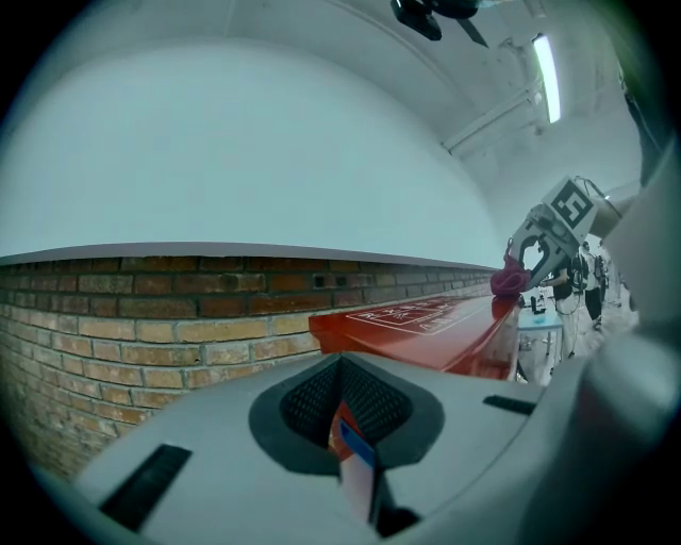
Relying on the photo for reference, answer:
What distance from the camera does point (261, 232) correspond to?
0.289 metres

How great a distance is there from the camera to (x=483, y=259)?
1048 mm

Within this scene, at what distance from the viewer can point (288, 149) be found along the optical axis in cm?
35.6

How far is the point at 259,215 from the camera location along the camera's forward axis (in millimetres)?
292

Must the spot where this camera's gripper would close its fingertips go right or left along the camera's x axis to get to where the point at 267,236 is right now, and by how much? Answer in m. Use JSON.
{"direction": "left", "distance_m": 0.145}

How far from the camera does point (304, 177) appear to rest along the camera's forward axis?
1.185ft

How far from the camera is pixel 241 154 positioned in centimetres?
29.0

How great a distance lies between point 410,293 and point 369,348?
650mm

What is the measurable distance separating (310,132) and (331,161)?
0.428 ft

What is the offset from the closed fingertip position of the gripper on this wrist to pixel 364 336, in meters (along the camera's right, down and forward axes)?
(0.013, -0.001, 0.016)

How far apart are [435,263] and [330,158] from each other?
604 millimetres

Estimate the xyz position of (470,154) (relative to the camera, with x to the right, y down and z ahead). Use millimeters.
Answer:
(1848, -1657, 1565)

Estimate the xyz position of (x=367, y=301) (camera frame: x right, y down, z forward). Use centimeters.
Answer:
(10.3, 10.1, 56.0)

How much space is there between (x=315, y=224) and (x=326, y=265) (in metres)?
0.178

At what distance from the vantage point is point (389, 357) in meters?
0.097

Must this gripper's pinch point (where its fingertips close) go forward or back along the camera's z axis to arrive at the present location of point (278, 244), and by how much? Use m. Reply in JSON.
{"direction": "forward", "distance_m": 0.192}

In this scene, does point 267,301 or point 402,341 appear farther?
point 267,301

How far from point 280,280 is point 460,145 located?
7.535 ft

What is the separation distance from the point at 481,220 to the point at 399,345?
197.9cm

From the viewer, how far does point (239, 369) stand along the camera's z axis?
0.331 metres

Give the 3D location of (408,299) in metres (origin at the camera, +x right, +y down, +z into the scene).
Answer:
(0.305, 0.116, 0.671)

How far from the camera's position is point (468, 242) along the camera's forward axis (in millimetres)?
893

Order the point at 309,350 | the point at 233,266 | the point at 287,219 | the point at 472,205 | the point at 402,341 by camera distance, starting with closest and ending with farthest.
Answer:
1. the point at 402,341
2. the point at 287,219
3. the point at 233,266
4. the point at 309,350
5. the point at 472,205

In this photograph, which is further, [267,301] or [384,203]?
[384,203]

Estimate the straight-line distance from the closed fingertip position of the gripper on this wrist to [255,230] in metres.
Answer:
0.276

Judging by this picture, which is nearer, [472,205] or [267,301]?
[267,301]

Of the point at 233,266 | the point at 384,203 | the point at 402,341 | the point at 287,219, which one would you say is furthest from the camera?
the point at 384,203
